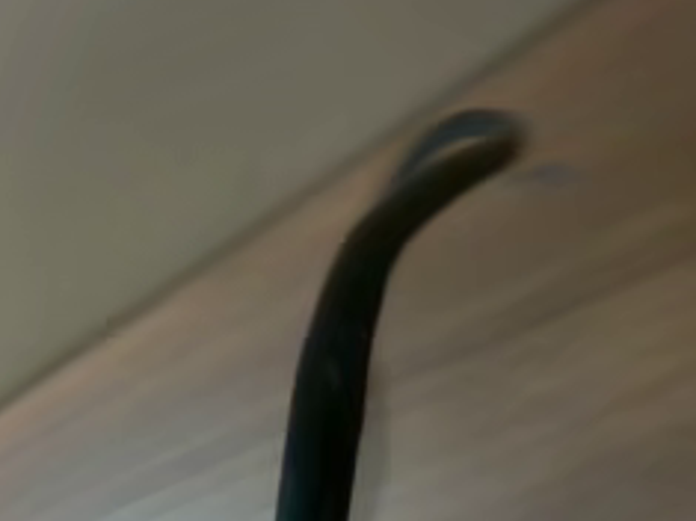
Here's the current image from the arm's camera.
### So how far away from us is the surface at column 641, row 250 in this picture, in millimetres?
The surface at column 641, row 250 sits about 408 mm away.

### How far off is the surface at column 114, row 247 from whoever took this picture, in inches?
I'd say 19.3 in.

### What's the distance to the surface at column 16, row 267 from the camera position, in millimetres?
It's 476 mm away.

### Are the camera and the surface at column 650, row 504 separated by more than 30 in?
no

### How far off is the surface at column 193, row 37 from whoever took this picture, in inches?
It's roughly 15.3 in from the lens.

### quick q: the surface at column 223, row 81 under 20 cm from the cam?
no

